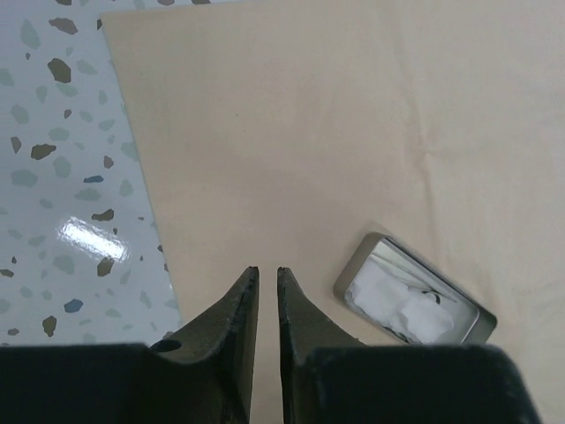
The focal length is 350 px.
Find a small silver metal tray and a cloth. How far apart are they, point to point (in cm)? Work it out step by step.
Small silver metal tray: at (387, 284), depth ≈ 37.1 cm
Cloth: at (298, 125), depth ≈ 35.1 cm
Difference in the image plane ≈ 19.2 cm
Depth difference = 37.1 − 35.1 = 2.0 cm
Straight-line distance = √(difference in the image plane² + depth difference²) = √(19.2² + 2.0²) = 19.3 cm
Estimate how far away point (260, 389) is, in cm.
37.2
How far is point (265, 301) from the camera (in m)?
0.362
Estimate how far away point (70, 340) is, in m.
0.316
